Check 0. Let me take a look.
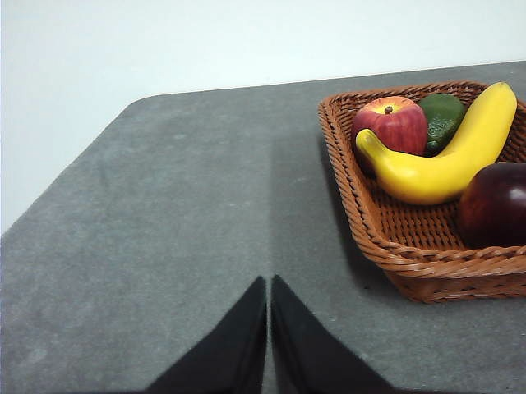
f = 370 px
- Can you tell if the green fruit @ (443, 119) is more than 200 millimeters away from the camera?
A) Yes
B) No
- A)
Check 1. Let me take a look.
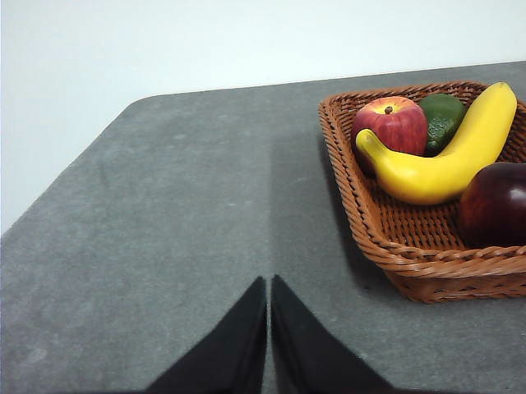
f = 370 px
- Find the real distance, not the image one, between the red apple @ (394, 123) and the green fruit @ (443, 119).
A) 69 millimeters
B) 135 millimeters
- A)
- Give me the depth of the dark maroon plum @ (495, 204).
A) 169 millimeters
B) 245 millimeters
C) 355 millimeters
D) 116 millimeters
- B)
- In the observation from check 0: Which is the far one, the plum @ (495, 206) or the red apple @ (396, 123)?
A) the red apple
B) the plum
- A)
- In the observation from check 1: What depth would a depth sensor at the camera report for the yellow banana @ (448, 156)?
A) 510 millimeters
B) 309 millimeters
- B)
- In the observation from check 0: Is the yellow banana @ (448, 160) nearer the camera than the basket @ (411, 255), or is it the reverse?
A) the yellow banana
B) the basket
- B)
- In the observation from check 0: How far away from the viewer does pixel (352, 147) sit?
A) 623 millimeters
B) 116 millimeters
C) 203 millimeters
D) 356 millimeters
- D)
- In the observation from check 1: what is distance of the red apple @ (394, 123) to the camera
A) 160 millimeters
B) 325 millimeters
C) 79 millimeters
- B)
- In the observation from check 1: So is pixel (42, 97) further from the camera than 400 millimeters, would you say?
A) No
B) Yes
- B)
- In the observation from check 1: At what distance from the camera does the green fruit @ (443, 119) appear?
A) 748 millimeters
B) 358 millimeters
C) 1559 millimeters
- B)
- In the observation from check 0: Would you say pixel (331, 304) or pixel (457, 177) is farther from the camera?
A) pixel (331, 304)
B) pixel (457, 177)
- B)
